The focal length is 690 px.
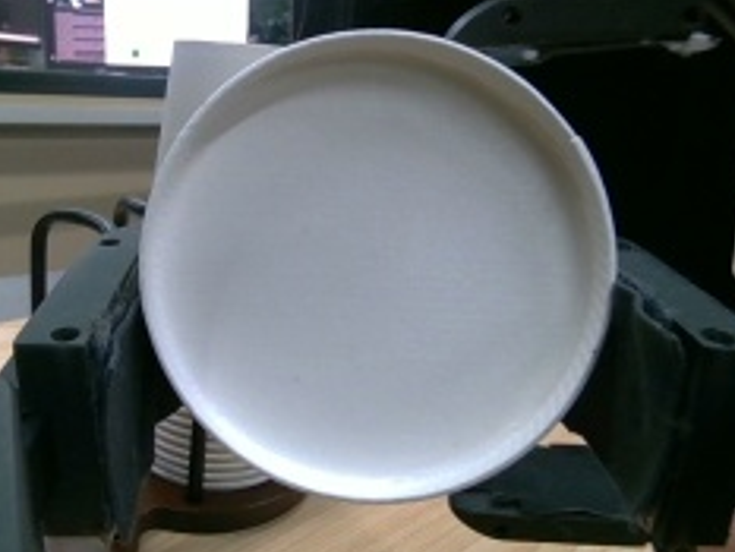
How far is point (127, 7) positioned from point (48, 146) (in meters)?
0.63

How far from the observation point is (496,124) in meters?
0.09

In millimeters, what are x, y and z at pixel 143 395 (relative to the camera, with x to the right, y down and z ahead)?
(-30, 16, 89)

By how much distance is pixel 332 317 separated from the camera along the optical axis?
0.294 feet

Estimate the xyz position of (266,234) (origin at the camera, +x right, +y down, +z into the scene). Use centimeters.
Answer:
(-1.4, -0.5, 9.0)

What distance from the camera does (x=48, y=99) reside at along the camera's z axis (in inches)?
56.97

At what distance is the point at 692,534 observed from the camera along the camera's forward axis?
0.08 meters

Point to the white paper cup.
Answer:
(380, 263)

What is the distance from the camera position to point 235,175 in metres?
0.09

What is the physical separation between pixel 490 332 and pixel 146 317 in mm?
44

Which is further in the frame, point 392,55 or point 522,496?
point 522,496

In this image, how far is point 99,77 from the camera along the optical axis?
115.9 cm

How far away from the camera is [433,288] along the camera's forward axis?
91 millimetres

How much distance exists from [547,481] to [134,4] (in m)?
2.05

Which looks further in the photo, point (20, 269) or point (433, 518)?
point (20, 269)

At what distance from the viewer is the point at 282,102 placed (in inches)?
3.58

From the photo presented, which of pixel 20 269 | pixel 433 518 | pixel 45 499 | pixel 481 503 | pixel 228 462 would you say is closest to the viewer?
pixel 45 499

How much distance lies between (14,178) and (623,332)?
1.58m
